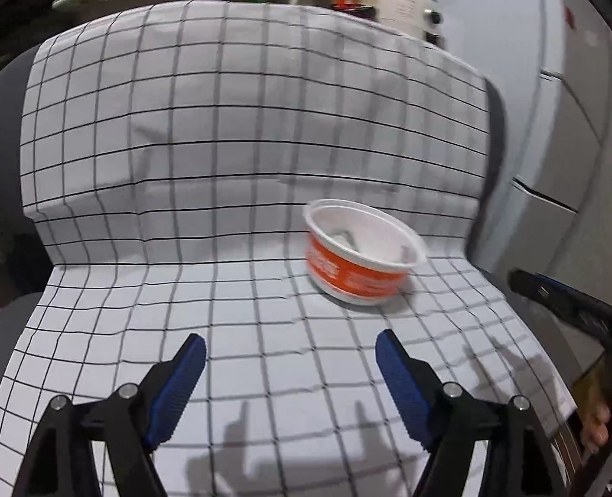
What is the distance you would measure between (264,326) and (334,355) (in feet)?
0.24

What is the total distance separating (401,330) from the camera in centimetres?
27.2

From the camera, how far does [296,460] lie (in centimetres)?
14.1

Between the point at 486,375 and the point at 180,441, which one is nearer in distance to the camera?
the point at 180,441

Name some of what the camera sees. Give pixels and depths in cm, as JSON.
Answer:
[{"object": "white grid-pattern cloth", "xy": [247, 306], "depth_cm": 27.2}]

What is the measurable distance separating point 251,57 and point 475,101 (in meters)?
0.35

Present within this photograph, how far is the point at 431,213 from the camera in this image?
38.4 cm

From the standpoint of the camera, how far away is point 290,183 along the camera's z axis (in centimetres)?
31.7

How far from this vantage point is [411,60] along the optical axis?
291mm

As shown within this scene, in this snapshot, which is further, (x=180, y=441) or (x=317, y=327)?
(x=317, y=327)

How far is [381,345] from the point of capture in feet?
0.35

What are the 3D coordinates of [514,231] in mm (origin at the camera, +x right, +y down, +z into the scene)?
(458, -47, 456)

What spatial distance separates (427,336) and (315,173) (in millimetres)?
233

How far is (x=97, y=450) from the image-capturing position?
11.3 centimetres

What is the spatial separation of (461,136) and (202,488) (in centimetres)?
51.2

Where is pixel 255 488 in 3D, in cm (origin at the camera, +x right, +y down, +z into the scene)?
(-3.0, 15.6, 12.0)

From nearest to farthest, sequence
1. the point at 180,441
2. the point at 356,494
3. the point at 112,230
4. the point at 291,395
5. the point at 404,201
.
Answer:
the point at 356,494, the point at 180,441, the point at 291,395, the point at 112,230, the point at 404,201

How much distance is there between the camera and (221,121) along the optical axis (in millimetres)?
251
